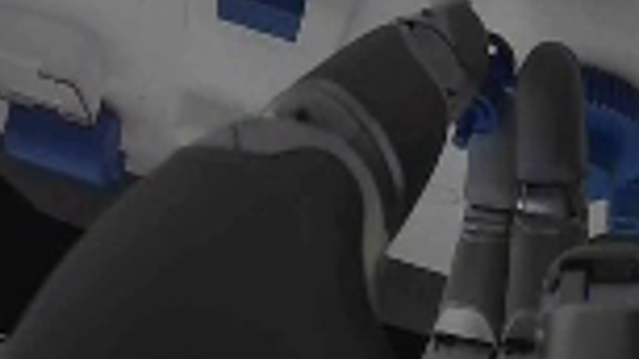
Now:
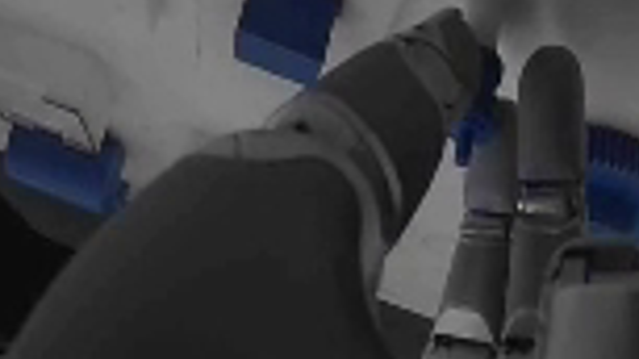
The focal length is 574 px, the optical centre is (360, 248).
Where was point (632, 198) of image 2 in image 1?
[615, 135]
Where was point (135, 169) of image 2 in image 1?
[132, 138]
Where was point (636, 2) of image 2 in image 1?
out of view
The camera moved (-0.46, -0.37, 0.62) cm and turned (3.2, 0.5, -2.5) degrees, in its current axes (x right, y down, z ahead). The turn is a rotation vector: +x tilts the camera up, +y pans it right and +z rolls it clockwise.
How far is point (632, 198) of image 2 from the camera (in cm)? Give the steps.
In image 1: (615, 135)
Lens distortion: too large to triangulate
Estimated depth ≈ 17.1 cm
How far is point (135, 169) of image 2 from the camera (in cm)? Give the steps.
In image 1: (132, 138)
Lens distortion: too large to triangulate
Estimated depth ≈ 31.9 cm
